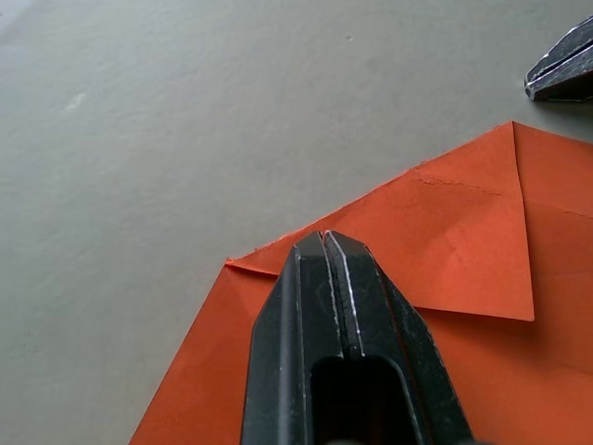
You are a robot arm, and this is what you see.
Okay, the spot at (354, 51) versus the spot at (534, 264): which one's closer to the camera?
The spot at (534, 264) is closer to the camera.
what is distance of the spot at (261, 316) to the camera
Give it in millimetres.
The spot at (261, 316) sits about 71 millimetres away.
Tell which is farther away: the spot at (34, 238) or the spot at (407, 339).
The spot at (34, 238) is further away.
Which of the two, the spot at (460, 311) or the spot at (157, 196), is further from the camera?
The farther one is the spot at (157, 196).
